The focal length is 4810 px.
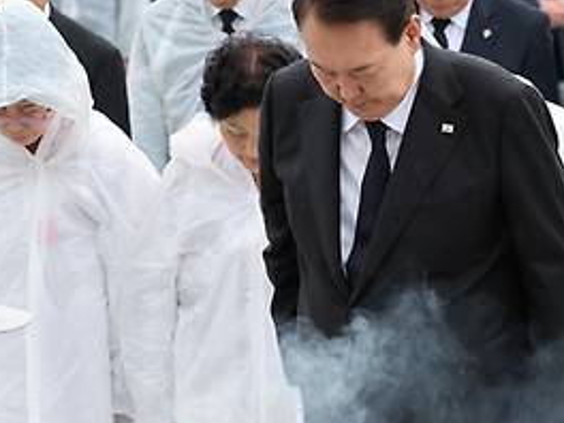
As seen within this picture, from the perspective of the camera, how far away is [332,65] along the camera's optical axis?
24.2 feet

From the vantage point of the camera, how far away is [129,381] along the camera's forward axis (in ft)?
32.3

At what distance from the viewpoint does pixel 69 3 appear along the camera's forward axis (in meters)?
22.2

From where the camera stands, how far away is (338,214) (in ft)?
25.2

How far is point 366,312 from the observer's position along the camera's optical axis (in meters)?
7.67

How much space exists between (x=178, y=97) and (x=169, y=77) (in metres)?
0.06

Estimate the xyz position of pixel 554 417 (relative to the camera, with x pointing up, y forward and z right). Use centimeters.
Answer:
(-33, 775, 44)

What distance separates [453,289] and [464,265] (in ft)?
0.13

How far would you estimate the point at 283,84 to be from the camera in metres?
7.90

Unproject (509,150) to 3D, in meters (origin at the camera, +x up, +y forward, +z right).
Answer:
(0.10, 7.55, 0.36)

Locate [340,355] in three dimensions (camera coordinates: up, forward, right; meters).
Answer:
(-0.24, 7.85, 0.10)

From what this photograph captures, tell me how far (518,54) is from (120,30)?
9.97 metres

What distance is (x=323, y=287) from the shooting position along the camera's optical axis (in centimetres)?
774

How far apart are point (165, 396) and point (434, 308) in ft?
7.16

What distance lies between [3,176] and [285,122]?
2.07m

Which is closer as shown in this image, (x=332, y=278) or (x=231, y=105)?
(x=332, y=278)

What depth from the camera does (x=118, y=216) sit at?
988 centimetres

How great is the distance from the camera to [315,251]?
304 inches

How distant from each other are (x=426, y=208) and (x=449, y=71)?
0.23 meters
